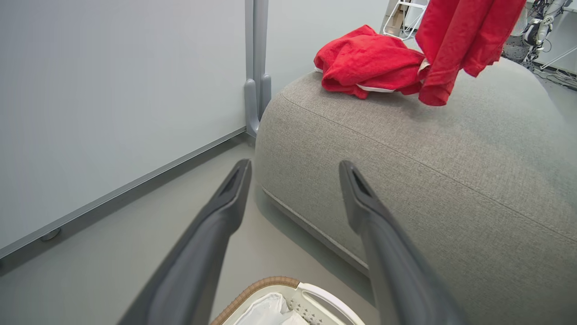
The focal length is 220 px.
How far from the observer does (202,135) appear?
2.014ft

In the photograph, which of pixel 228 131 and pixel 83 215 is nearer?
pixel 83 215

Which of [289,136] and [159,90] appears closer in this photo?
[289,136]

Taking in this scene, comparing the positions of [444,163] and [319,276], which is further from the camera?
[319,276]

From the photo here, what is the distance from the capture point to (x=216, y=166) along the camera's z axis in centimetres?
68.2

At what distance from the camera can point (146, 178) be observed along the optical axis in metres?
0.533

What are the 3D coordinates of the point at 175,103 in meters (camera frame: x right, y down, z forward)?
(-0.265, -0.120, 0.507)

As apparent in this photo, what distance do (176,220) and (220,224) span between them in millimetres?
537

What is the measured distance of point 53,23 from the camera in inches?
11.49

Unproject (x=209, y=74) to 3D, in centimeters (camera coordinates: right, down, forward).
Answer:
(-19.9, -20.1, 54.4)

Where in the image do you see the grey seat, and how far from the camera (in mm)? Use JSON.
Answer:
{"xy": [428, 153], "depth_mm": 287}

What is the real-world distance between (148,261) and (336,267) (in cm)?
40.0

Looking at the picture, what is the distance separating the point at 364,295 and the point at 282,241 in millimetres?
205

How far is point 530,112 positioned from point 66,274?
919 millimetres

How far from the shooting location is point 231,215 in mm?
77

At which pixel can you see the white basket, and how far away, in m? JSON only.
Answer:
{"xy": [311, 293], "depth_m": 0.300}

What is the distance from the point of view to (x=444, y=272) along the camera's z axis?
284 mm

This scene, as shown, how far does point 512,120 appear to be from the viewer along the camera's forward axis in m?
0.334

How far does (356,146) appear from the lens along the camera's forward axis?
31.9 centimetres
